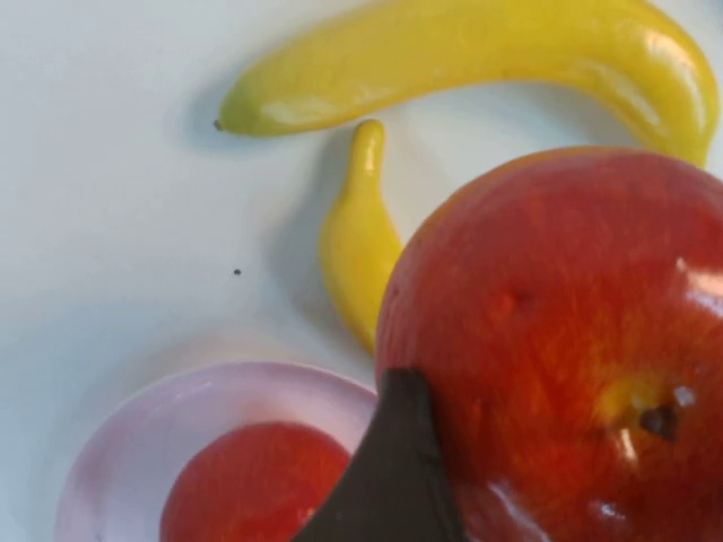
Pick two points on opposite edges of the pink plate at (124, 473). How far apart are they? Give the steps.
Actual size ≈ 13.6 cm
Edge pixels: (57, 508), (340, 378)
Size in the image = √((340 − 57)² + (508 − 378)²) = 311 px
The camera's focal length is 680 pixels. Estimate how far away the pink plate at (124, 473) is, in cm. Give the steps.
Distance from the camera = focal length × actual size / size in the image = 680 × 13.6 / 311 = 29.7 cm
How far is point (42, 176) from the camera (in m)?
0.292
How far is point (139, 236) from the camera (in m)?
0.292
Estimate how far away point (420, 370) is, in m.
0.104
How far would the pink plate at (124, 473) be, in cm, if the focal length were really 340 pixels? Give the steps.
Distance from the camera = focal length × actual size / size in the image = 340 × 13.6 / 311 = 14.9 cm
